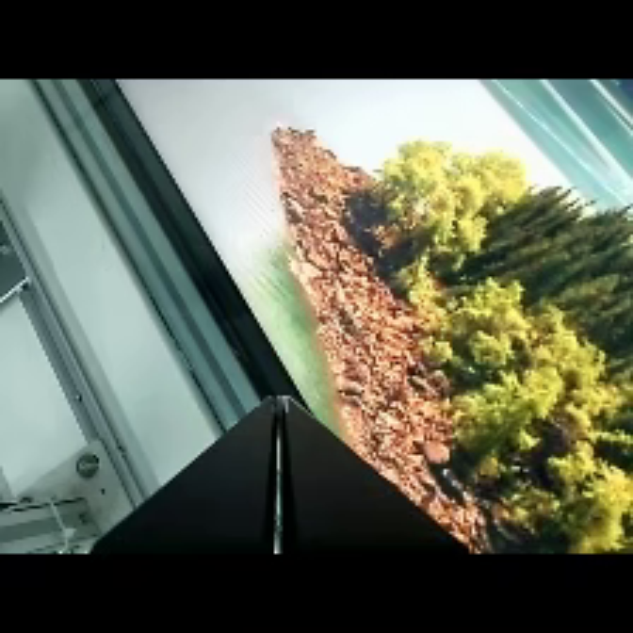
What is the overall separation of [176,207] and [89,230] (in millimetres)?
94

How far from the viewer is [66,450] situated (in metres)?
0.572

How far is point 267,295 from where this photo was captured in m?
0.520

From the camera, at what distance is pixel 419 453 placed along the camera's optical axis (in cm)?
40.9

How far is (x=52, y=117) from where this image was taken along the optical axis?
0.652 metres

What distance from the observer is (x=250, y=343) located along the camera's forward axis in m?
0.520

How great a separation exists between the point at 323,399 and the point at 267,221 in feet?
0.511

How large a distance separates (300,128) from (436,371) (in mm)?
239

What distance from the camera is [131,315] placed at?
0.572 m

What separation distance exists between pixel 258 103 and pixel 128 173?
0.454 ft

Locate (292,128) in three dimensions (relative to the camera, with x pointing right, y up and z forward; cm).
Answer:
(1.5, 18.3, 53.2)

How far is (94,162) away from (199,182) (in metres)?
0.121

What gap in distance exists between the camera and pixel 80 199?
0.614m

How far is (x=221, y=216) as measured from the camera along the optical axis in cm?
54.9

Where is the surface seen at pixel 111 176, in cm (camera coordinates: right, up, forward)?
(-15.2, 16.3, 60.6)

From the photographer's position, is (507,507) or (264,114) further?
(264,114)

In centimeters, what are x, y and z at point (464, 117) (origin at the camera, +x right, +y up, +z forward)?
(14.1, 17.3, 48.1)

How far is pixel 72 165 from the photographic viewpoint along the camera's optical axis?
626 millimetres

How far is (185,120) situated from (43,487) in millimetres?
350

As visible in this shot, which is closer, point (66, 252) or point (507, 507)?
point (507, 507)
